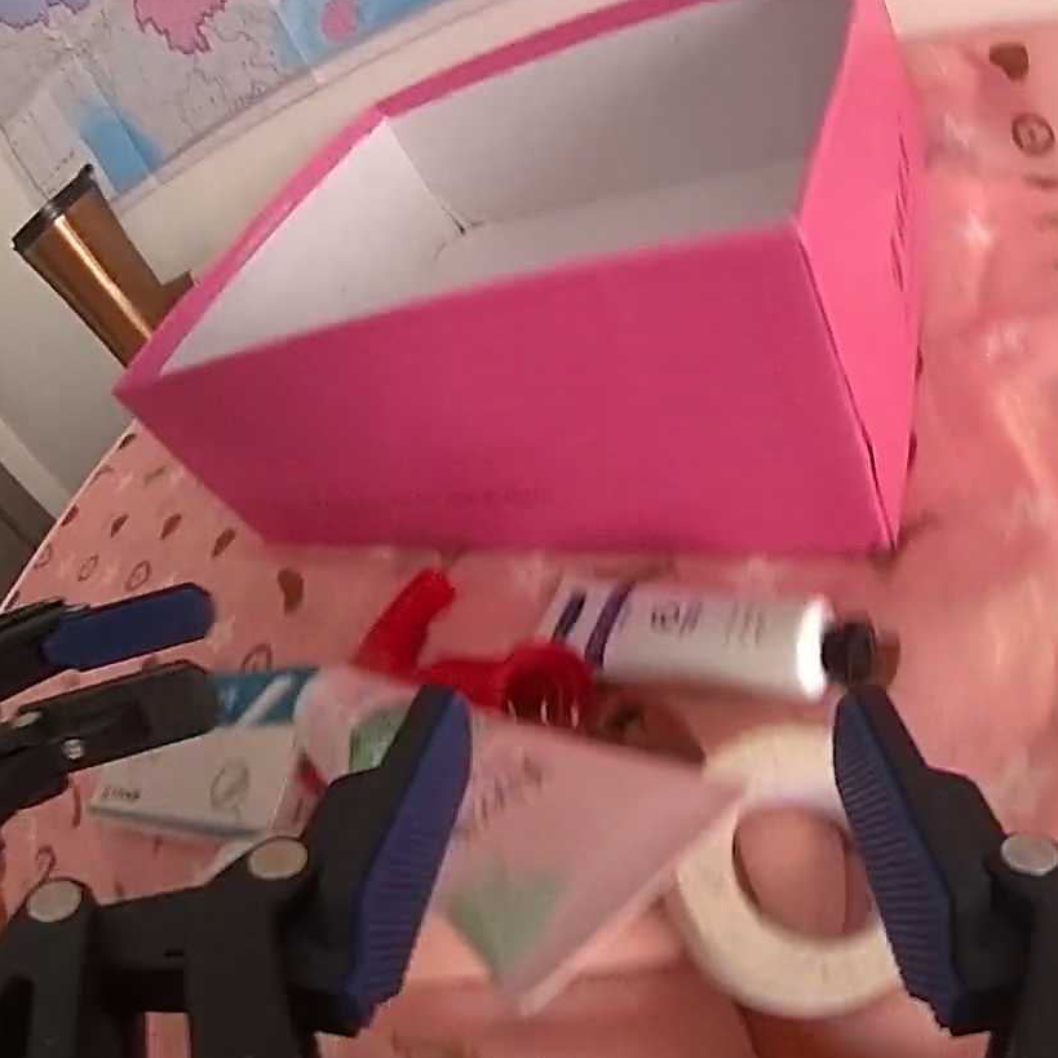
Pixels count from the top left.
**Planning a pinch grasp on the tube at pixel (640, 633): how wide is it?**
around 23 millimetres

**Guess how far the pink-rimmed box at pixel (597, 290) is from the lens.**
around 164 millimetres

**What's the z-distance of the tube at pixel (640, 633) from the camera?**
around 212 millimetres

